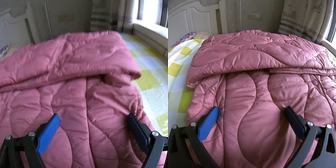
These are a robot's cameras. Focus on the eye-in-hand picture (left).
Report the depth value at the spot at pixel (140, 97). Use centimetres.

approximately 11.2 centimetres

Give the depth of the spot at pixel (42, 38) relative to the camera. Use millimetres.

approximately 962 millimetres

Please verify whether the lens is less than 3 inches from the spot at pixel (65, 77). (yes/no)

no

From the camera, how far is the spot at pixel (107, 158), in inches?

approximately 2.8 inches

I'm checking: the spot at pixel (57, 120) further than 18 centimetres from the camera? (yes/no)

no

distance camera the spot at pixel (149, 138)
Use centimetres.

approximately 5.5 centimetres

